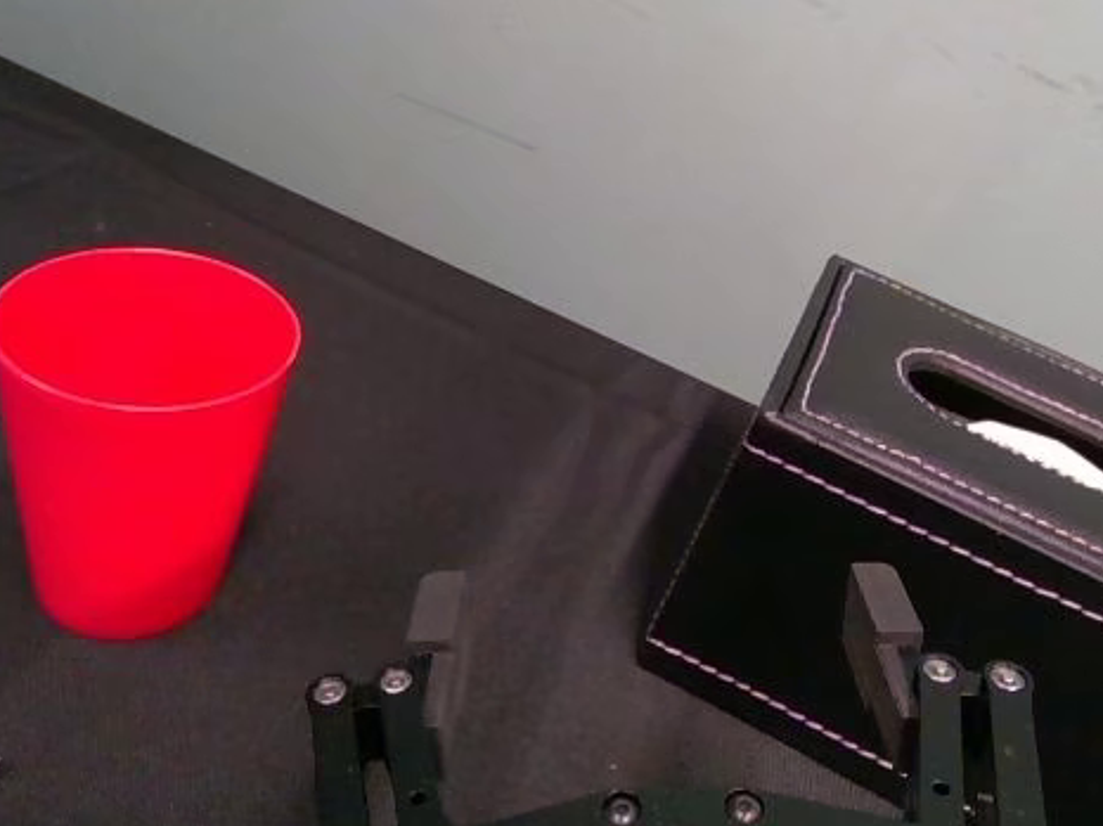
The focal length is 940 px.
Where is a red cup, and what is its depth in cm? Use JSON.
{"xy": [145, 358], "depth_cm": 24.6}
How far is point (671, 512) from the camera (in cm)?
33.8
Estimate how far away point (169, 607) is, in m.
0.227
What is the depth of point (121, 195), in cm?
40.2
